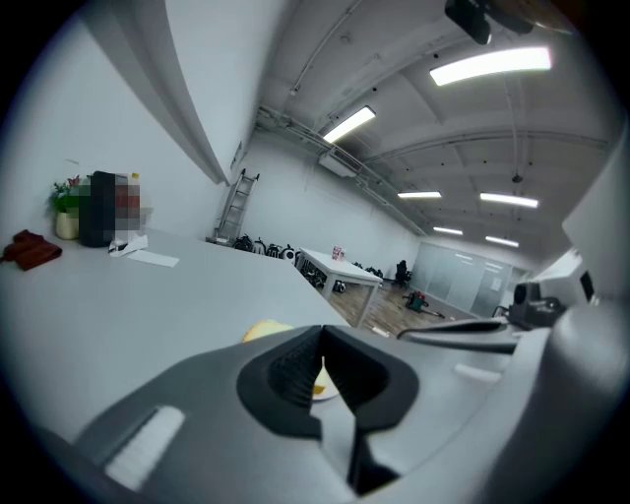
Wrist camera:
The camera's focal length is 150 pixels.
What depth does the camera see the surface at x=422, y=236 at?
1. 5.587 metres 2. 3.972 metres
1.

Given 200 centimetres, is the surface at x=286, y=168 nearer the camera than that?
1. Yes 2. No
2.

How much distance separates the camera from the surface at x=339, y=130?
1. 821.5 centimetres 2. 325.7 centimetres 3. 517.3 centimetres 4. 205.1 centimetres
4.

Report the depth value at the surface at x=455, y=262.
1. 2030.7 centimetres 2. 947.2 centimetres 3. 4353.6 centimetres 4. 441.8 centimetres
4.

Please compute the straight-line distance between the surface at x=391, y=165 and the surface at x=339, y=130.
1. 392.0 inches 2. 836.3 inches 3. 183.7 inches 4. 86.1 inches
4.

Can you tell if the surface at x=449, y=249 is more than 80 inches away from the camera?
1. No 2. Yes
2.

